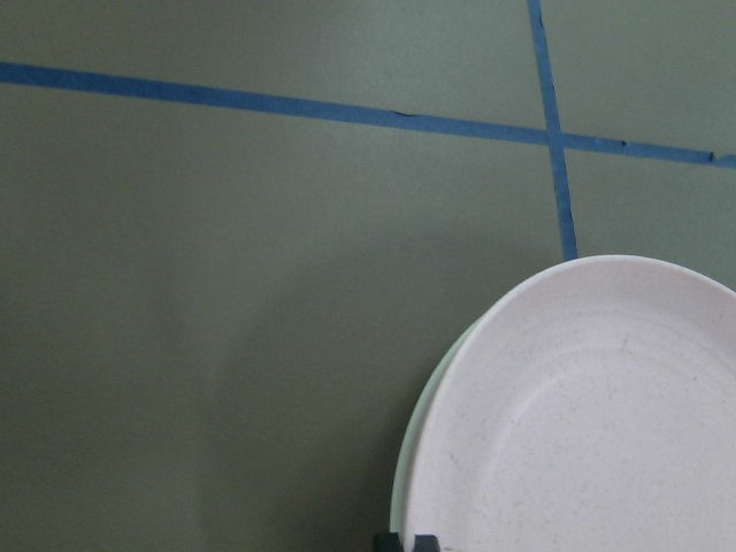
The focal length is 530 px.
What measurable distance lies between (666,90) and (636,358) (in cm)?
19.5

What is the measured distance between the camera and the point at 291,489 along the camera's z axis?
0.724ft

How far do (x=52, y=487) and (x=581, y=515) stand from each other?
20.6 centimetres

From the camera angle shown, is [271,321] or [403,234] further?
[403,234]

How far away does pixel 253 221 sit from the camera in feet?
0.793

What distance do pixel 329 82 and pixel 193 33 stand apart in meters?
0.068

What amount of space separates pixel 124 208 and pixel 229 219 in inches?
1.70

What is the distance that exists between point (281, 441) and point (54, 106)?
0.172 m

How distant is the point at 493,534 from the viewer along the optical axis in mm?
205

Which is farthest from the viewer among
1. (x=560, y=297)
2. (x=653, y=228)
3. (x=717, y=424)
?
(x=653, y=228)

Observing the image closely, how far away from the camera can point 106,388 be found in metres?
0.210

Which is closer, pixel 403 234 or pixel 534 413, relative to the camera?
pixel 534 413

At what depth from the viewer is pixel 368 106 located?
0.274 m

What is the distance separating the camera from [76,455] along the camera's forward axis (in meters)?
0.201

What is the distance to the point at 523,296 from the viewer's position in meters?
0.211

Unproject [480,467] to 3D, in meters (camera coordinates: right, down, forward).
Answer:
(0.043, 0.073, 0.209)

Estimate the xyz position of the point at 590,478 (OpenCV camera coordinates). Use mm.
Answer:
(93, 84, 225)

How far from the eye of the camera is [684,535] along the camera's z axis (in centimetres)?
23.1

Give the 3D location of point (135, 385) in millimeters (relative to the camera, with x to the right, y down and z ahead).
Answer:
(-93, 42, 213)

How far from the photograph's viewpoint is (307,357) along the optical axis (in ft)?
0.773

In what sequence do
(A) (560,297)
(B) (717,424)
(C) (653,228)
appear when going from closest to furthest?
(A) (560,297) < (B) (717,424) < (C) (653,228)

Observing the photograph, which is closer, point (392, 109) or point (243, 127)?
point (243, 127)

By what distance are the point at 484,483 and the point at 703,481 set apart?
0.360 feet
